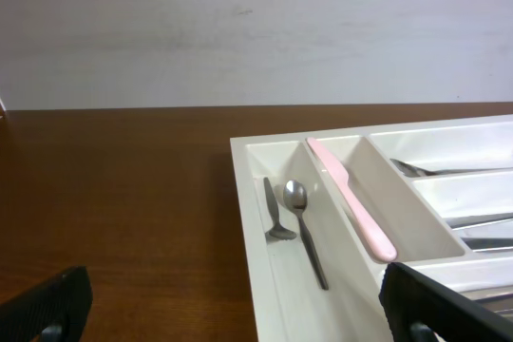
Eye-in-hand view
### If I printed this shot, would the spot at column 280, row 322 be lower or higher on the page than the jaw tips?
Lower.

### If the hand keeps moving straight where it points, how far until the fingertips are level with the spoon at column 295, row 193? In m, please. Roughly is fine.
0.25 meters.

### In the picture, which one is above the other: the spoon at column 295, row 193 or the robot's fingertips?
The spoon at column 295, row 193.

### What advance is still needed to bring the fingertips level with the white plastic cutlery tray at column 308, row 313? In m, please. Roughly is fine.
0.11 meters.

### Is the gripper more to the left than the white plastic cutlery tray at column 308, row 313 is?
Yep.

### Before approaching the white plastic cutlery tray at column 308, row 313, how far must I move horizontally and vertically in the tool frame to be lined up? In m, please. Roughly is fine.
Right by 0.06 meters and down by 0.15 meters.

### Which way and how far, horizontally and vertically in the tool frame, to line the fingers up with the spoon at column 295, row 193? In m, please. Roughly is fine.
Right by 0.07 meters and down by 0.11 meters.

